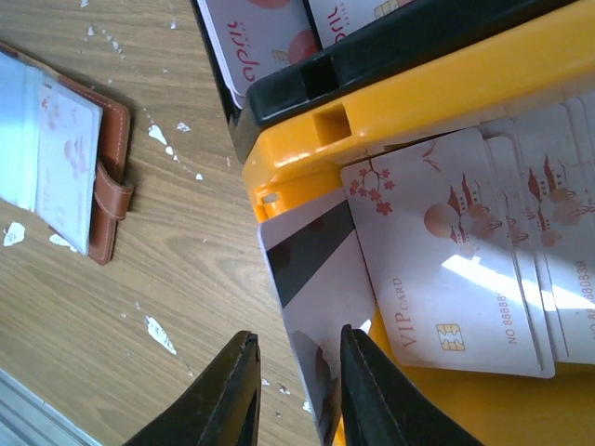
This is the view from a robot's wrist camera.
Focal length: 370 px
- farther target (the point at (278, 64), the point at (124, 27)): The point at (124, 27)
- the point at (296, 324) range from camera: 0.08 m
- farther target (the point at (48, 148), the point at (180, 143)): The point at (48, 148)
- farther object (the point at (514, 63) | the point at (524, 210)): The point at (524, 210)
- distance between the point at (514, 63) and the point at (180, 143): 0.16 m
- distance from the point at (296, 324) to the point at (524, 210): 0.08 m
